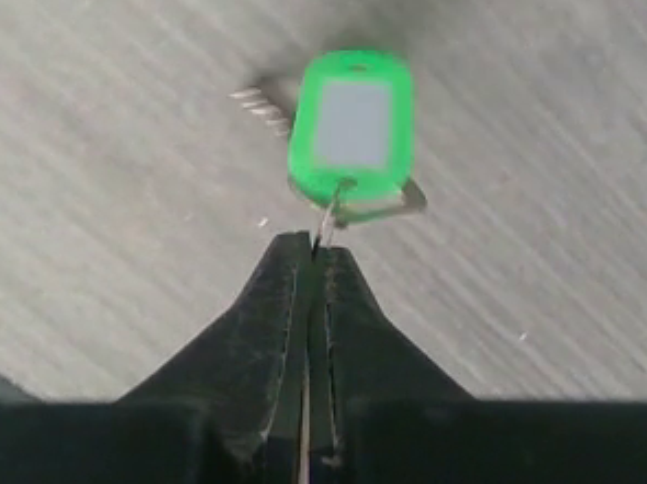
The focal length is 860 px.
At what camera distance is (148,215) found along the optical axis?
0.216 meters

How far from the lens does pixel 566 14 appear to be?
16.9cm

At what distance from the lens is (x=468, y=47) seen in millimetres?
176

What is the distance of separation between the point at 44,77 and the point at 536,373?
149mm

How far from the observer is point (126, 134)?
0.200m

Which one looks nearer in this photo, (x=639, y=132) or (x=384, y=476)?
(x=384, y=476)

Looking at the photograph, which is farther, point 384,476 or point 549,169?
point 549,169

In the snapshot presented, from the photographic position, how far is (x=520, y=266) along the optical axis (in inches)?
8.43

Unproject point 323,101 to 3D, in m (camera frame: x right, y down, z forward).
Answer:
(0.000, -0.026, 0.157)

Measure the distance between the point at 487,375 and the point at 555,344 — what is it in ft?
0.071

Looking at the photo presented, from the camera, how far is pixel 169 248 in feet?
0.730

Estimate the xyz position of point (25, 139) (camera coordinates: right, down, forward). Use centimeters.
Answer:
(-7.1, -2.5, 20.4)

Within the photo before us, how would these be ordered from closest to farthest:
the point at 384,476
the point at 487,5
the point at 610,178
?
the point at 384,476, the point at 487,5, the point at 610,178

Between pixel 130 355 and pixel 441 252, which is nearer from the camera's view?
pixel 441 252

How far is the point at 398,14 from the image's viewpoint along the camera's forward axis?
173 mm

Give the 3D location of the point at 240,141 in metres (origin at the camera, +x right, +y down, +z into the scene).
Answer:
(-0.019, -0.023, 0.198)

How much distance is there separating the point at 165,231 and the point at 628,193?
113 mm

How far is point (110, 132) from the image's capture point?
200mm

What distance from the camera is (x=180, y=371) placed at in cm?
9.0

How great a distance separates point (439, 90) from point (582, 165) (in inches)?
1.49

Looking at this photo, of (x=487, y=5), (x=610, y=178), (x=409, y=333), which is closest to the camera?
(x=487, y=5)

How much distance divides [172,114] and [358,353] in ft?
0.381

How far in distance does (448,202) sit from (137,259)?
8.3 centimetres
